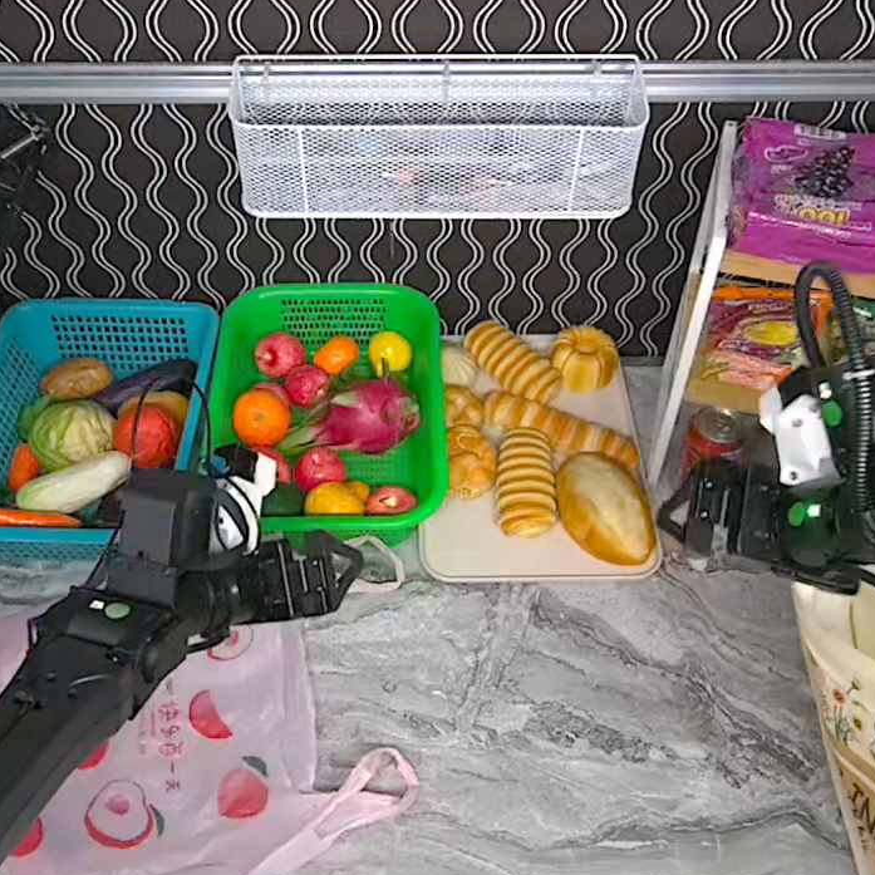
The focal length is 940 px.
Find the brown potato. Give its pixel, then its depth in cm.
(73, 377), 115.8 cm
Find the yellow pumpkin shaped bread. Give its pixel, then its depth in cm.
(586, 358), 117.7 cm
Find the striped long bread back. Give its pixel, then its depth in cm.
(511, 359), 117.6 cm
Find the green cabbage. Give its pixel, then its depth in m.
(58, 436), 1.044 m
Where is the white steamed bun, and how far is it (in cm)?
(460, 360), 117.9 cm
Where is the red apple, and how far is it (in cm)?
(280, 355), 117.4 cm
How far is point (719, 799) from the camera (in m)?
0.88
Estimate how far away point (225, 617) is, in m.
0.71
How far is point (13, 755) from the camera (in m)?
0.50
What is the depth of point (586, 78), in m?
0.93
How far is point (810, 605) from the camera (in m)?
0.77
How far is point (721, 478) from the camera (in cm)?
64.2
